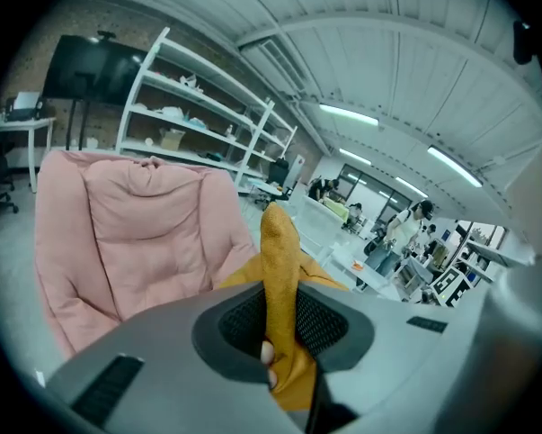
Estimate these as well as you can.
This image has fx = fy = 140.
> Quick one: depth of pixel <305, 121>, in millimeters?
3393 mm
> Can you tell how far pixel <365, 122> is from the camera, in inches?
95.4 in
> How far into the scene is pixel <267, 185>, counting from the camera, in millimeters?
1872 mm
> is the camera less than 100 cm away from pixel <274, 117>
no
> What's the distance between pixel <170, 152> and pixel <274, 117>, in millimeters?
2017 mm
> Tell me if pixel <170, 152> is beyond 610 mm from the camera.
yes
